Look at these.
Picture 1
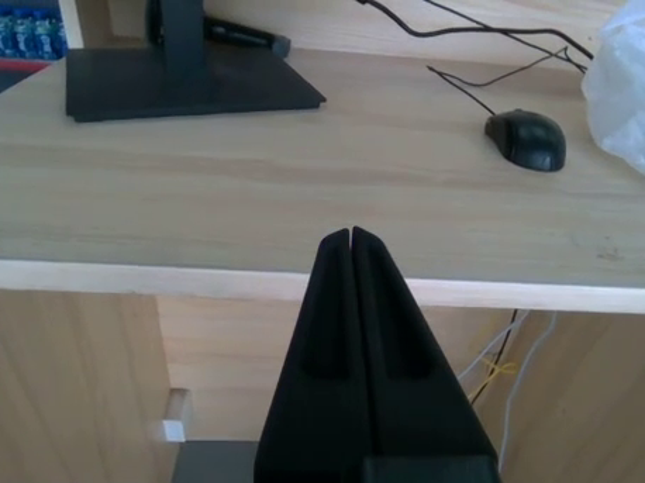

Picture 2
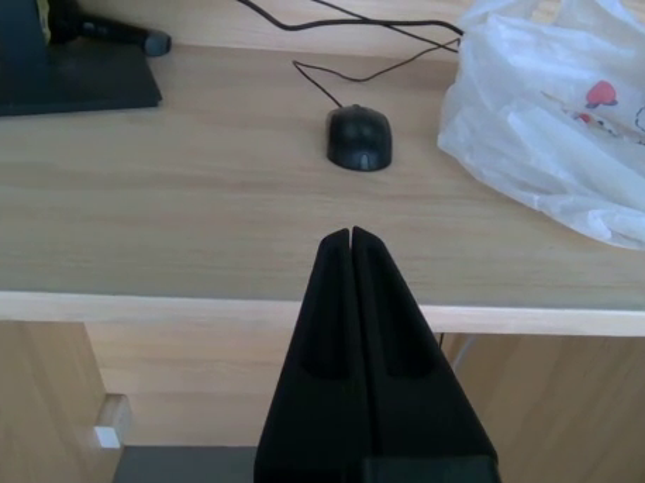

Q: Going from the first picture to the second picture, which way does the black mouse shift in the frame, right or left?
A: left
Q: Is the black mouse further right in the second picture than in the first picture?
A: no
